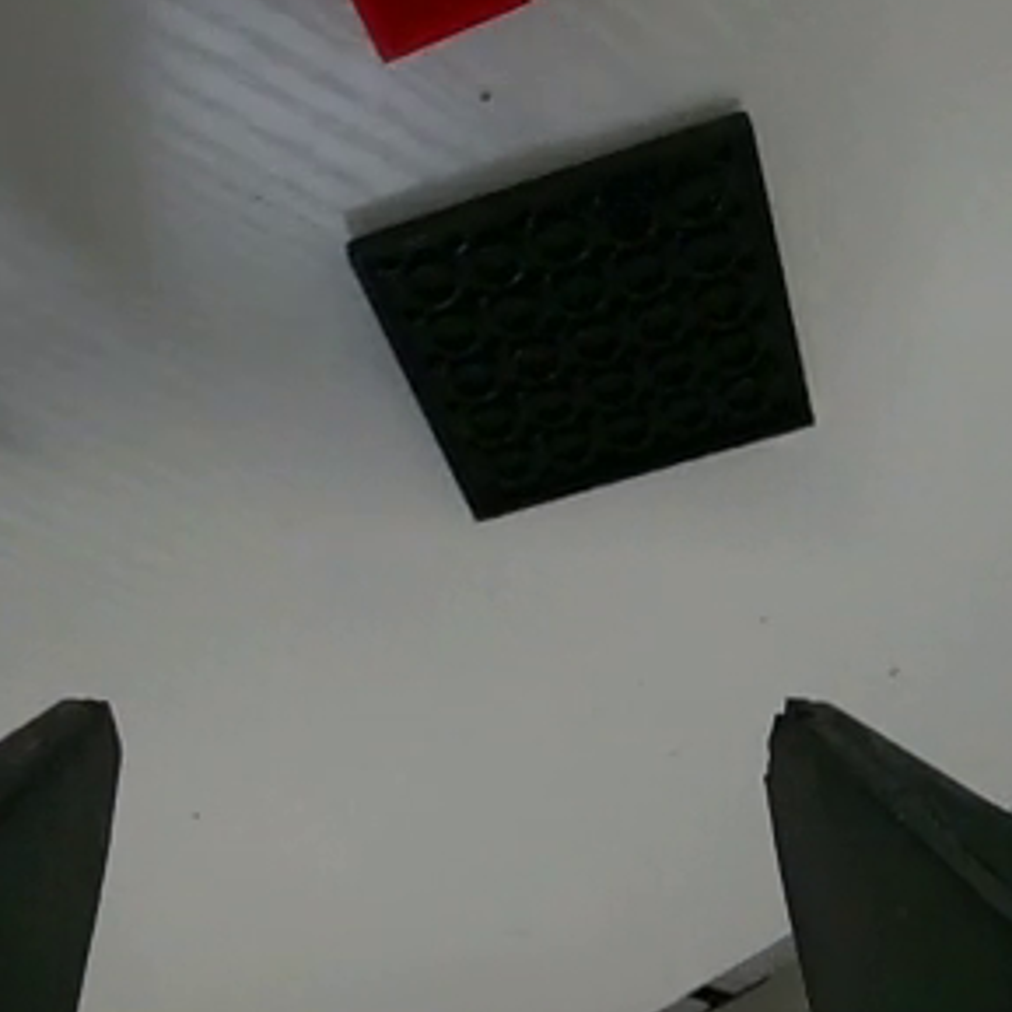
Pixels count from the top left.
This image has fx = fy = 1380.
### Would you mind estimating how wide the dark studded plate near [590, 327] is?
The width of the dark studded plate near [590, 327] is 4.7 centimetres.

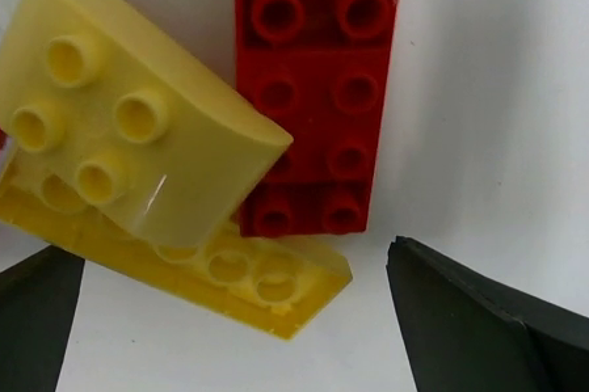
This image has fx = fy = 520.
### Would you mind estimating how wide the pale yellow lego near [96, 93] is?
The width of the pale yellow lego near [96, 93] is 3.6 centimetres.

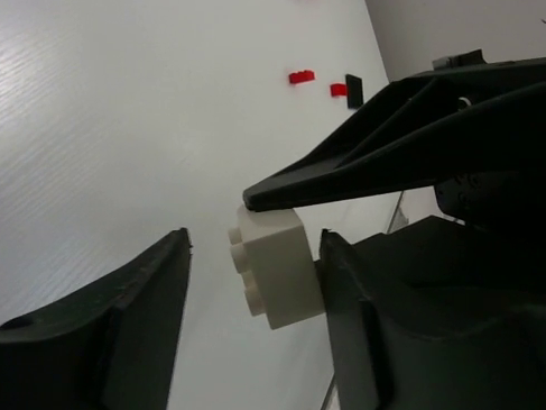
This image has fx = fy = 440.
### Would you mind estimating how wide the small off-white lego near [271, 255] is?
The width of the small off-white lego near [271, 255] is 2.3 centimetres.

